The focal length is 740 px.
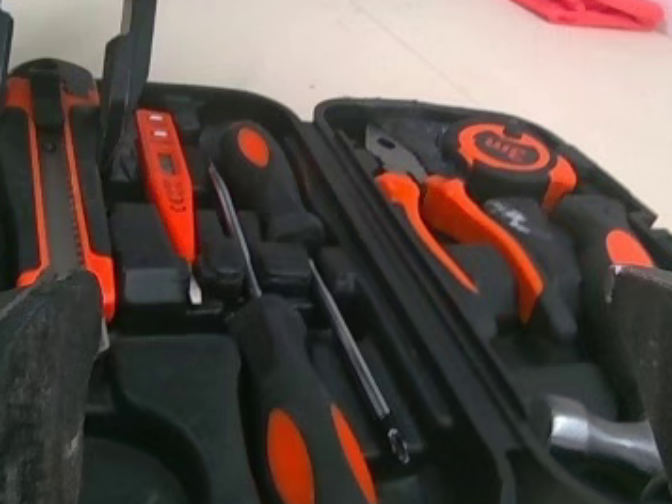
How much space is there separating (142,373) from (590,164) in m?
0.278

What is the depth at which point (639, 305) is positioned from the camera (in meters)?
0.096

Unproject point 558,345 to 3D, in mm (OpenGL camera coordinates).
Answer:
(85, -35, -291)

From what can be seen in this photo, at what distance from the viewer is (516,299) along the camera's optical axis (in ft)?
1.005

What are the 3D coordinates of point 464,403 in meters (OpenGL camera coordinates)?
(0.039, -0.046, -0.235)

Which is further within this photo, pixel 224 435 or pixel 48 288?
pixel 224 435

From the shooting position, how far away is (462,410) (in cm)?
23.4

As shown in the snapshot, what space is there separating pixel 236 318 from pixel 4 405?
183mm

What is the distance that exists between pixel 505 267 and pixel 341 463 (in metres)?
0.140

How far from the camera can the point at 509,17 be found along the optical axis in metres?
0.751

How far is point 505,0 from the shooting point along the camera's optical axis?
0.802 m

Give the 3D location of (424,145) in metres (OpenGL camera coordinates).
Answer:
(0.046, 0.057, -0.396)

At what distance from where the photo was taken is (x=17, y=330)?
0.234 ft

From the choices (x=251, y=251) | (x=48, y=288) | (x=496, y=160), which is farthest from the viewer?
(x=496, y=160)

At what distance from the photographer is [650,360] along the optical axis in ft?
0.304

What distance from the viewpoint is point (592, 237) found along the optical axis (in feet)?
1.089

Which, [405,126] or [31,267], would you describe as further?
[405,126]

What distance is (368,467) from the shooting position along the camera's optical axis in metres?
0.229

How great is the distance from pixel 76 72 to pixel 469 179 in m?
0.197

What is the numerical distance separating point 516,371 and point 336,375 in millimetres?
70

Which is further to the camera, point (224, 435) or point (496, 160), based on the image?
point (496, 160)

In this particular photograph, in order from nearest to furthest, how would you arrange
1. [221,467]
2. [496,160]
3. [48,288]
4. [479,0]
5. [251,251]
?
[48,288]
[221,467]
[251,251]
[496,160]
[479,0]

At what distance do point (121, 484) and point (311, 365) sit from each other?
0.240 ft
